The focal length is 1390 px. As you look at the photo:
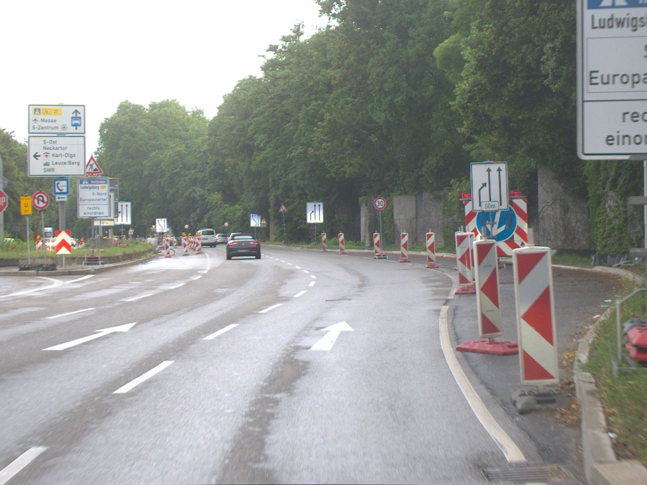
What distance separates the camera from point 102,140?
50.8m

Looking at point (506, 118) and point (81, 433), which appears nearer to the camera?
point (81, 433)

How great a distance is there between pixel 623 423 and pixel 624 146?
4006 millimetres

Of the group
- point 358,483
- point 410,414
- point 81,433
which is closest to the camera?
point 358,483

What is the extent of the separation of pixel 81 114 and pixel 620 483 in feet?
148

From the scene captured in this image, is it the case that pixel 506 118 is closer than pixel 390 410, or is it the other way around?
pixel 390 410

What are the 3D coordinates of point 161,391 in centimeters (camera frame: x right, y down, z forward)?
(-141, 129, 1203)

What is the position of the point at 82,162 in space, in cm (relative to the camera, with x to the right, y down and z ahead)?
(-886, -291, 5075)

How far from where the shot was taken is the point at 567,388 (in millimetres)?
10989

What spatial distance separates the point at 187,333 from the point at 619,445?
10.8 meters

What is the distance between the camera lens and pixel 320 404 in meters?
11.2

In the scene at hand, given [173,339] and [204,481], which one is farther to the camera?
[173,339]

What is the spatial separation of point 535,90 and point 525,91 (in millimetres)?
384

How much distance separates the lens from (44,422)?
33.9 ft

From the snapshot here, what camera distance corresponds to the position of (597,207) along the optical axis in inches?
2155

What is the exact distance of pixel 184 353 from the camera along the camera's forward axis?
15.7 metres

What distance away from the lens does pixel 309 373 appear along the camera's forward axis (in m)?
13.4

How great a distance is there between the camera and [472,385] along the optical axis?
12490mm

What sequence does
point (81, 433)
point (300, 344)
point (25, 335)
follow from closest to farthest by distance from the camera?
1. point (81, 433)
2. point (300, 344)
3. point (25, 335)

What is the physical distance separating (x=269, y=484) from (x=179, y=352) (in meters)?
7.98

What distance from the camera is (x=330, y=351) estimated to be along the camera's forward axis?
1594 centimetres

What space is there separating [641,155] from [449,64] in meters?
68.0

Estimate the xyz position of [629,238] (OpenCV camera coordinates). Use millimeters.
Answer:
(10329, -145, 47035)
